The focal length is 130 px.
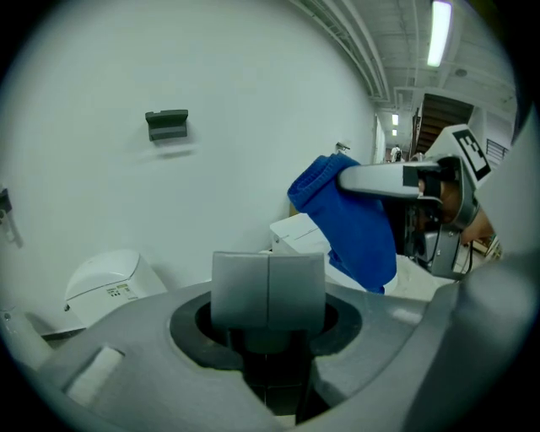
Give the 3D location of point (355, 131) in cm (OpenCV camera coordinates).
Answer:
(151.0, -139.5, 166.6)

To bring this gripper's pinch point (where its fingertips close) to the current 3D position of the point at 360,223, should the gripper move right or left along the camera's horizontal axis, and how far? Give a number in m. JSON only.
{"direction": "right", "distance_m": 0.090}

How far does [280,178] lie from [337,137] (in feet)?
3.538

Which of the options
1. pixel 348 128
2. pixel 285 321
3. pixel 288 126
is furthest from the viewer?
pixel 348 128

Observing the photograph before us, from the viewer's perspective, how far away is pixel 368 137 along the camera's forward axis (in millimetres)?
2316

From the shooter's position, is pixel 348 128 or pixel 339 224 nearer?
pixel 339 224

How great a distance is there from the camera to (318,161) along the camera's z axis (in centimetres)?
12.5

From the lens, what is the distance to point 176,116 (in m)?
0.367

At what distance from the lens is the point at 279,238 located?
674mm

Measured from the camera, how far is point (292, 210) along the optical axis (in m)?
1.117

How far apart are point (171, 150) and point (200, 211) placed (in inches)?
13.35

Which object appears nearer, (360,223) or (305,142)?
(360,223)

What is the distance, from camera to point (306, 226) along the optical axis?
75.0 centimetres

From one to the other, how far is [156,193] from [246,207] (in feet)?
1.726

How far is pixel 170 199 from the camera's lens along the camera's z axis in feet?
1.746

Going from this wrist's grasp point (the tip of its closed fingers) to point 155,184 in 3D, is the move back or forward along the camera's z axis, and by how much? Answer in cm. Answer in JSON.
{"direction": "forward", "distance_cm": 35.6}

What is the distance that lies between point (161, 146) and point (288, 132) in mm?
817

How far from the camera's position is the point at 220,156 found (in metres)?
0.622

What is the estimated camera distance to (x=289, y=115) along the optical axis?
0.795 metres

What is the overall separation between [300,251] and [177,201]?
0.648 m

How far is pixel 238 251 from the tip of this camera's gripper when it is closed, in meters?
0.872

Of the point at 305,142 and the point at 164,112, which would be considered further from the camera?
the point at 305,142

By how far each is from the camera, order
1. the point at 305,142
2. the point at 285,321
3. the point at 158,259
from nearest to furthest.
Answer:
the point at 285,321
the point at 158,259
the point at 305,142

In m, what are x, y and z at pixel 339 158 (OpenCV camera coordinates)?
(0.075, -0.056, 0.113)

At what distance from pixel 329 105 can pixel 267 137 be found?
99.7 cm

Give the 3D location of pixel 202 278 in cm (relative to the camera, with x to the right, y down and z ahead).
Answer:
(-45.5, 46.5, 79.1)

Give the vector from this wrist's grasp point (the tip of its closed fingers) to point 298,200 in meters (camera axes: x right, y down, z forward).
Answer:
(0.025, -0.067, 0.019)
